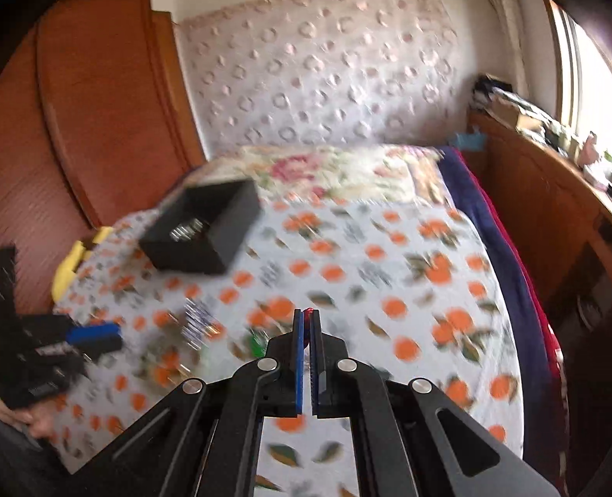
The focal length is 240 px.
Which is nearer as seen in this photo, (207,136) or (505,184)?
(505,184)

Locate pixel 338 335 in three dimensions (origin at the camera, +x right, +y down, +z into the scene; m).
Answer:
(0.028, 0.073, 0.189)

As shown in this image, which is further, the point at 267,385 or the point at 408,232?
the point at 408,232

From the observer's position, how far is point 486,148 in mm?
1244

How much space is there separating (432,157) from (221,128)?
1.88 metres

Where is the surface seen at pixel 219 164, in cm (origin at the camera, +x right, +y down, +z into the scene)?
(-49.3, -48.5, 124.8)

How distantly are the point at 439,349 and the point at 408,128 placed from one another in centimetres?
204.5

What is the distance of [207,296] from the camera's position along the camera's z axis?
239mm

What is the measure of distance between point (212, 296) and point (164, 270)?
4.05 inches

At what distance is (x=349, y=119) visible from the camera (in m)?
1.80

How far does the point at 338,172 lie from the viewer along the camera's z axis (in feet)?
3.38

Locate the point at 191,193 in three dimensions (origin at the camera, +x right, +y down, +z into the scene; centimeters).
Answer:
(-17.8, -8.7, 33.6)

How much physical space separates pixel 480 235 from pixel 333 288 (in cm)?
68.1

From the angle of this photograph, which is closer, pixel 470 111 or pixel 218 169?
pixel 218 169

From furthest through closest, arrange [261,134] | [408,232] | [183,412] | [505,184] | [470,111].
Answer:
[261,134]
[470,111]
[505,184]
[408,232]
[183,412]

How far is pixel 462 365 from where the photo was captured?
0.14m

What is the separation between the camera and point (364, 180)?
94.3 centimetres

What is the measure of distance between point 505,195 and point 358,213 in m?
1.50

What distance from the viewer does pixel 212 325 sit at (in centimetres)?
21.1

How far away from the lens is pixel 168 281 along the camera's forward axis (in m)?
0.27

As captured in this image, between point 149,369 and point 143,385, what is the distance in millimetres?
18

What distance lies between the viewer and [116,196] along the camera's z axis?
2.667 ft

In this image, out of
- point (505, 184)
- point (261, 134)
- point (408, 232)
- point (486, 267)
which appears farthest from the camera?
point (261, 134)
